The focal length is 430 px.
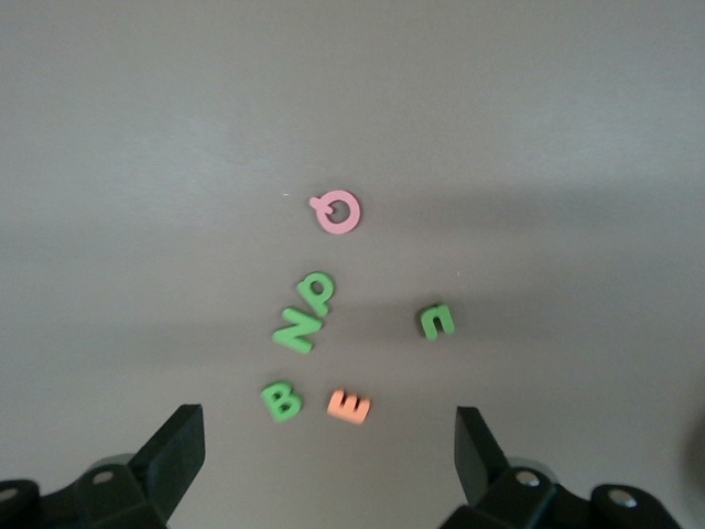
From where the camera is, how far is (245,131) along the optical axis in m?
0.32

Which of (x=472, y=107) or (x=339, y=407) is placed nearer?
(x=472, y=107)

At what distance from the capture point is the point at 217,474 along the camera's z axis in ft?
1.23

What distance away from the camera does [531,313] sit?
0.34 meters

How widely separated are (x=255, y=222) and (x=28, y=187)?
176 millimetres

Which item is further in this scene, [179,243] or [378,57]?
[179,243]

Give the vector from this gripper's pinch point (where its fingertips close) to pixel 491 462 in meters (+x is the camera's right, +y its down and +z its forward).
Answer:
(0.047, -0.010, -0.049)

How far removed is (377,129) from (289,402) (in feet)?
0.76

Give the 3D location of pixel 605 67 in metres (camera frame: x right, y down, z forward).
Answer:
(0.182, -0.147, 0.309)

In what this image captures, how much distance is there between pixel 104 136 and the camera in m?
0.32

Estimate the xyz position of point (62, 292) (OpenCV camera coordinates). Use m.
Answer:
(-0.237, 0.019, 0.341)

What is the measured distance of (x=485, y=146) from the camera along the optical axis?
32.0 cm

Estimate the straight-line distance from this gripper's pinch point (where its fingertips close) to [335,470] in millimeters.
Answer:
237

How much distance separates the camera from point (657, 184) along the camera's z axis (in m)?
0.33

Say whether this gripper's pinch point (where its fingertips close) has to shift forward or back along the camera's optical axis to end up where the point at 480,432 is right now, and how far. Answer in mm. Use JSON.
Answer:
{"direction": "back", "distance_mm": 36}

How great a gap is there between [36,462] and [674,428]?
0.56m

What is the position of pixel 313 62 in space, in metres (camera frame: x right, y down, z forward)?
(-0.031, -0.150, 0.308)

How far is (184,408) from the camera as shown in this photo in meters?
0.14

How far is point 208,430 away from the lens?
36.5 cm

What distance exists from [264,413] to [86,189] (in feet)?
0.75

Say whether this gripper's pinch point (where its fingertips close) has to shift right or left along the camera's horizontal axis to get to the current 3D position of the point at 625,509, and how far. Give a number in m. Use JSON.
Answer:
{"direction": "right", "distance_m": 0.068}

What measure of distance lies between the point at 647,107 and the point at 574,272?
0.434 ft

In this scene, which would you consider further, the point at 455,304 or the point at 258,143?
the point at 455,304

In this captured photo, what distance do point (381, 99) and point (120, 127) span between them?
0.20 metres

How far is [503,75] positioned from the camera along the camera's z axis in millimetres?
310
